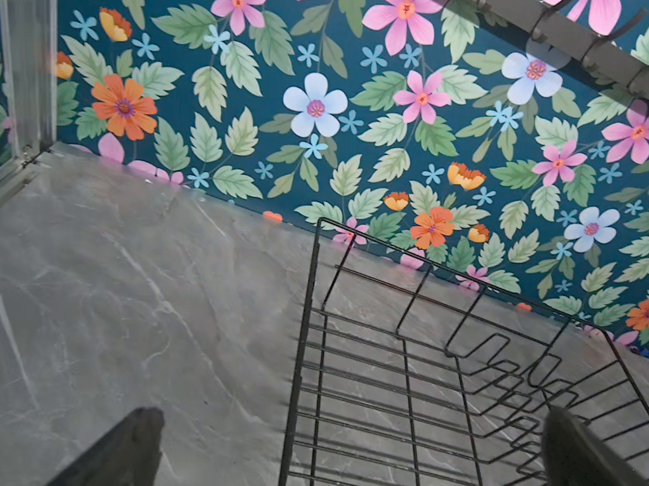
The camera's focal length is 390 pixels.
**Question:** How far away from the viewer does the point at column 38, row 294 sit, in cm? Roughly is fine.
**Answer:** Around 42 cm

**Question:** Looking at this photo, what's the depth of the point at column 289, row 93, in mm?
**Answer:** Around 526 mm

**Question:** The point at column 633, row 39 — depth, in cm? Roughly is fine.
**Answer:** Around 44 cm

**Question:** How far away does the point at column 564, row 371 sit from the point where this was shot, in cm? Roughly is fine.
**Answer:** Around 63 cm

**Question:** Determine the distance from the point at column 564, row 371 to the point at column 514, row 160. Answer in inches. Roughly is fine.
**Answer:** Around 13 in

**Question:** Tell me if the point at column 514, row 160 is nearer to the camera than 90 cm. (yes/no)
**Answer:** Yes

